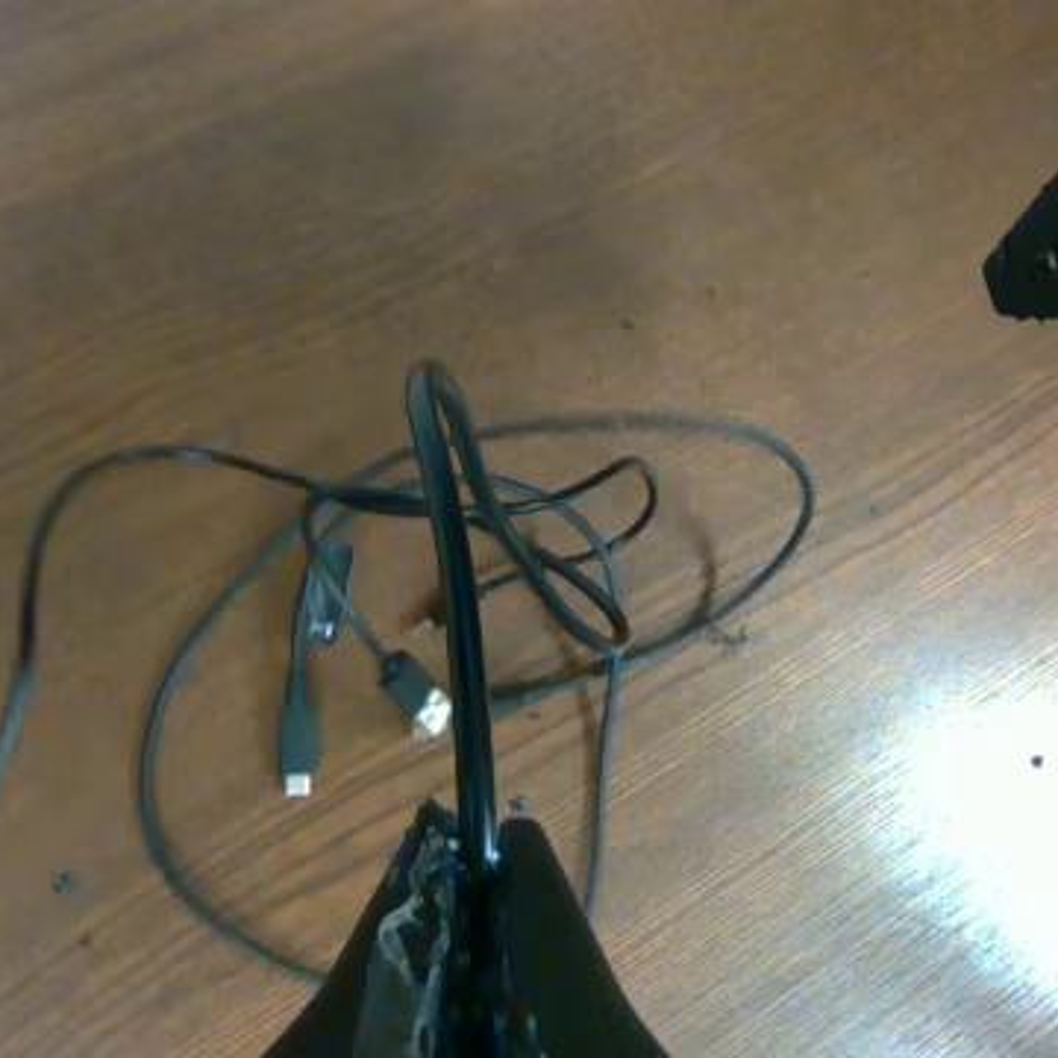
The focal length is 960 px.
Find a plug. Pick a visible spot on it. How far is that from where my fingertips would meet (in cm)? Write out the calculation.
Where the fingertips would meet: pixel (486, 868), depth ≈ 9.5 cm
Plug: pixel (412, 689), depth ≈ 33.1 cm
Ahead = object depth − fingertip depth = 33.1 − 9.5 = 23.6 cm
Right of the fingertips ≈ -2.8 cm
Down from the fingertips ≈ 2.1 cm
Distance = √(ahead² + right² + down²) = √(23.6² + (-2.8)² + 2.1²) = 23.9 cm
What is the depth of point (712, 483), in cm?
36.8
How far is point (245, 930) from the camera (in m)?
0.307
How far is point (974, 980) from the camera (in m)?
0.343
